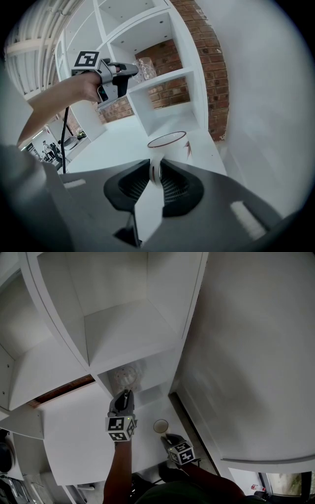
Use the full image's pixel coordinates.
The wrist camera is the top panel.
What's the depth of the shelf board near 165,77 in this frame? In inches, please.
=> 9.0 in
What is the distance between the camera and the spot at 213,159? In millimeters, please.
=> 177 mm
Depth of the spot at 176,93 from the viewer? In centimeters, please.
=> 53.2 cm
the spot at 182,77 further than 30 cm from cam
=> Yes
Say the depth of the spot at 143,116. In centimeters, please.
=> 37.0 cm
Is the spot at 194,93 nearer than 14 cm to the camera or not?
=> No
